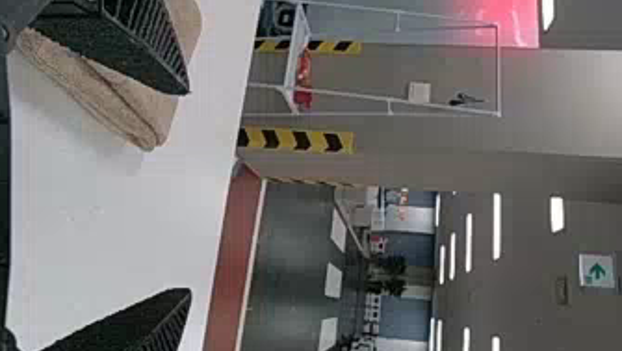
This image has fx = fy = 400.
Does pixel (619, 4) sit beyond the 2 m mark from the camera? Reply YES or NO. Answer: YES.
Is pixel (162, 221) farther from the camera than pixel (103, 272)? Reply YES or NO. Answer: YES.
What is the distance between the camera and pixel (474, 149) in meters? Digits only. Answer: 2.18
I'd like the distance from the camera to pixel (216, 327). Report lengths in meters. Digits only. Answer: 2.59
what is distance of pixel (437, 90) to the camera
Report lengths in meters. Digits only. Answer: 2.34
distance from pixel (162, 221) to pixel (437, 90) in meters? Digits only. Answer: 2.14
